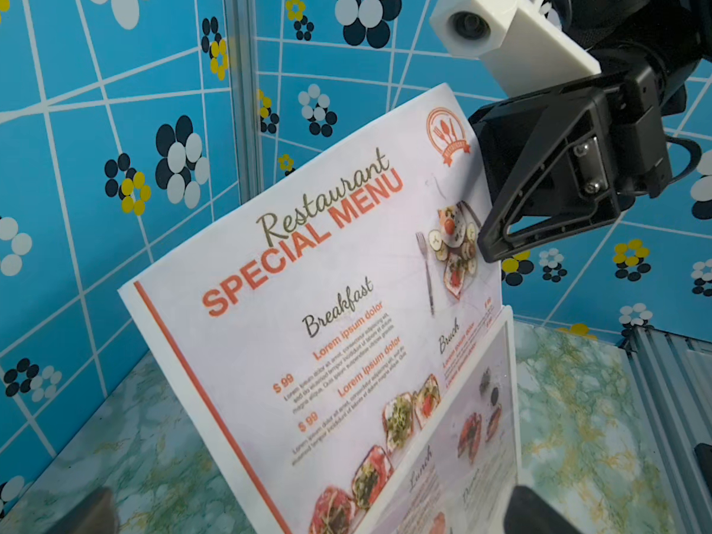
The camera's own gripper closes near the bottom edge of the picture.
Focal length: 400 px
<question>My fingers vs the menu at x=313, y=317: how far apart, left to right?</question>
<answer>right by 0.4 cm</answer>
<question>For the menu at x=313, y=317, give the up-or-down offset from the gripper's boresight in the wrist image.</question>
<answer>up by 0.9 cm</answer>
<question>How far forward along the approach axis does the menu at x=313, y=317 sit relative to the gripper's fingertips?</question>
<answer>6.8 cm</answer>
